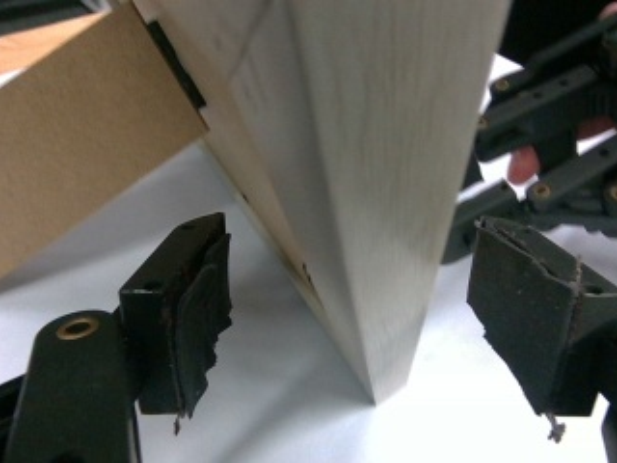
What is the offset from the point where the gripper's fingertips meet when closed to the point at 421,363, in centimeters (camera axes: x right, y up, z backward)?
(4.7, -6.0, -9.9)

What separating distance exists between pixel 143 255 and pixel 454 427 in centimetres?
18.1

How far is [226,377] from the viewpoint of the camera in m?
0.20

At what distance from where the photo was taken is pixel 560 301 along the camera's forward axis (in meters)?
0.07

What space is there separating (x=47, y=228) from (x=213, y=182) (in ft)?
0.37

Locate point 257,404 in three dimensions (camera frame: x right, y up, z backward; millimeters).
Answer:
(-23, -78, -189)

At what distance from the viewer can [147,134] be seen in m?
0.16

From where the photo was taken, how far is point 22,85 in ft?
0.46

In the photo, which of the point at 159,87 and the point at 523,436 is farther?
the point at 523,436

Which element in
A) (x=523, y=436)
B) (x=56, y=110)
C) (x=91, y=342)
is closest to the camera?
(x=91, y=342)

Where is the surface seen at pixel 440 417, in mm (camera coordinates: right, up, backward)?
(62, -88, -196)

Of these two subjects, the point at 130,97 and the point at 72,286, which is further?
the point at 72,286

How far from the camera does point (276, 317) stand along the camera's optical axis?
0.714 ft

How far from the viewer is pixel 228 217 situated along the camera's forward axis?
10.08 inches

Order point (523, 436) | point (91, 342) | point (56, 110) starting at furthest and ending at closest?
point (523, 436), point (56, 110), point (91, 342)

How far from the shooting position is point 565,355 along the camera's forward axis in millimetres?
70

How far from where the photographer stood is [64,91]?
146mm

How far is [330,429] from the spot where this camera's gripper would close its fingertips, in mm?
109

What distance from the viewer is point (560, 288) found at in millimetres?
70

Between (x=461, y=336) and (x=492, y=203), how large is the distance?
95 millimetres

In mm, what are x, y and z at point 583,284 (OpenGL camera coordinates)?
(46, -9, -69)

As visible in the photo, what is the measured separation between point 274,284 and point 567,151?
0.15 meters

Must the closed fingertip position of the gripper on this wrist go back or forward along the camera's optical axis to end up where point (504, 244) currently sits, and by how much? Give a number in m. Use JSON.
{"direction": "back", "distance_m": 0.029}

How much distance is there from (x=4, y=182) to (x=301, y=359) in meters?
0.15

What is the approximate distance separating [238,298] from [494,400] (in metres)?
0.14

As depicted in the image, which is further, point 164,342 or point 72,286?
point 72,286

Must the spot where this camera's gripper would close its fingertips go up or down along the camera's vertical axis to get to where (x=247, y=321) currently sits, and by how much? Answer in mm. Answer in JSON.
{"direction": "down", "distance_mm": 38}
